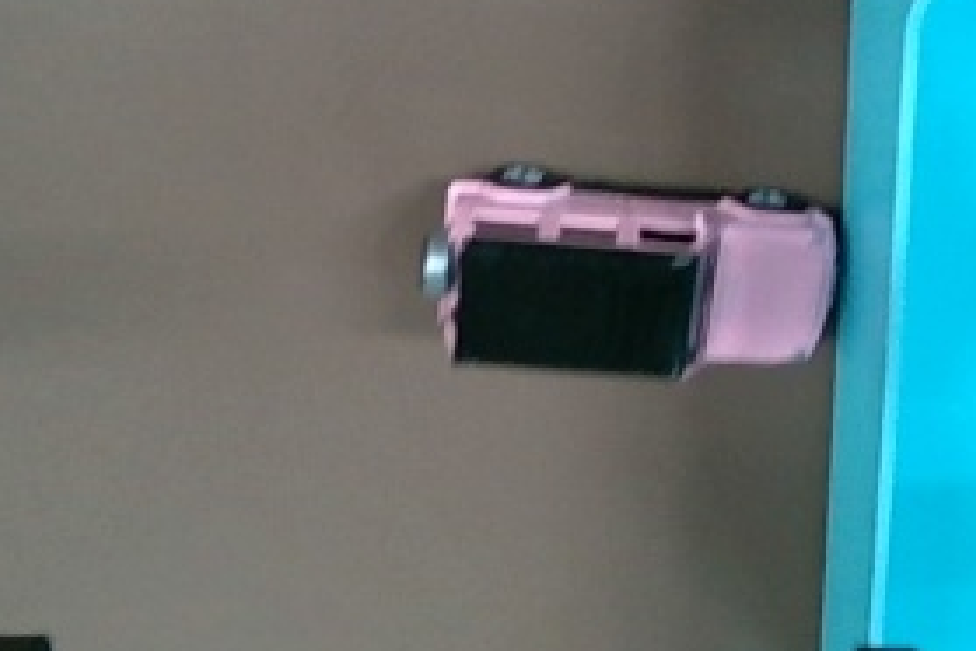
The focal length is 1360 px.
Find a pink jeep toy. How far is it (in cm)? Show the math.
Pixel: (557, 274)
Opposite edges: (424, 256), (835, 290)
Size in the image = sqrt((835 - 424)^2 + (290 - 256)^2) = 412 px
Real size ≈ 13.0 cm
Depth = focal length * real size / size in the image = 1360 * 13.0 / 412 = 42.9 cm
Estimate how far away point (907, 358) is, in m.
0.463
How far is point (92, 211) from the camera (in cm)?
43.9
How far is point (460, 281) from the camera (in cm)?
40.3
